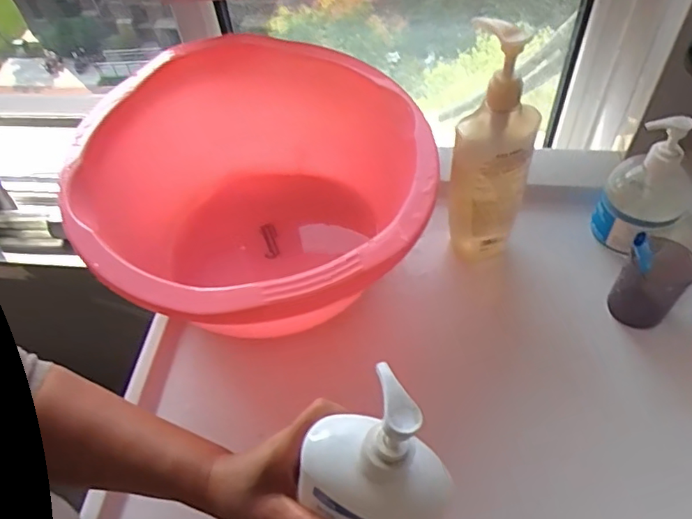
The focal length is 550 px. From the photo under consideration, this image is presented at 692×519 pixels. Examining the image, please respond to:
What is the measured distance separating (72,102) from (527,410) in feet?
4.680

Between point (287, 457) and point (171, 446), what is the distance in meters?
0.109

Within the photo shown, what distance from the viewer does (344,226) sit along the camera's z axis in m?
0.728

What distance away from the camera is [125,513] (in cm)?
51.0

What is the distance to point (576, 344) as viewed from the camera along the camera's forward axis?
61.8 centimetres

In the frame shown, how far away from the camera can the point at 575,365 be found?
2.012 feet

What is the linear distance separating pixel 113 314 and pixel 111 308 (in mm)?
14

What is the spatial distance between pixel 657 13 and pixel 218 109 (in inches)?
22.24

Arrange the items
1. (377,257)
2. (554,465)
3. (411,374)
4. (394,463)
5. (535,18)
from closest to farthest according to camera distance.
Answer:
(394,463) → (377,257) → (554,465) → (411,374) → (535,18)

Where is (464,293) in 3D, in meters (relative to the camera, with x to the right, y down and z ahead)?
(0.144, 0.041, 0.673)

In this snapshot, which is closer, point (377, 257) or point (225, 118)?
point (377, 257)

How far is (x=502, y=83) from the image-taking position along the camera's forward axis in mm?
489

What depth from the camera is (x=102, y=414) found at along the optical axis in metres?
0.436

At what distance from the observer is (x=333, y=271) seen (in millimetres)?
449

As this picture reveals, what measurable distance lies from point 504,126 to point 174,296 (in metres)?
0.338

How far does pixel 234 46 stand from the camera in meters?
0.644

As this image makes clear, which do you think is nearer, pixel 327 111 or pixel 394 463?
pixel 394 463

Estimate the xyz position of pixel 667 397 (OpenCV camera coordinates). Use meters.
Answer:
(0.325, 0.139, 0.561)

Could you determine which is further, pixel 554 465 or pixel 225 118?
pixel 225 118

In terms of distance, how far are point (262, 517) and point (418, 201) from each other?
0.289 m

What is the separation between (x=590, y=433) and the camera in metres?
0.583

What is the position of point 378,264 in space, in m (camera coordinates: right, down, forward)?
(0.027, 0.004, 0.454)

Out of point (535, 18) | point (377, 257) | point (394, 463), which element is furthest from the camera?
point (535, 18)
